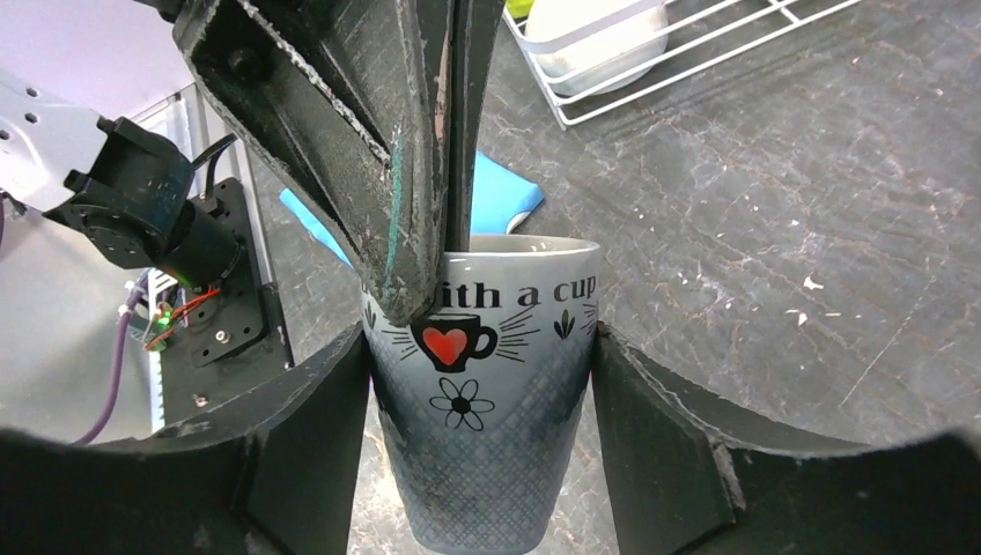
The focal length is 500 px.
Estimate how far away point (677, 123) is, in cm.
39.9
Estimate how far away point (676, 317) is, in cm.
33.0
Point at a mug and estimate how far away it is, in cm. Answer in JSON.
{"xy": [481, 370], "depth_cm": 11.8}
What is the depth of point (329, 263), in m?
0.43
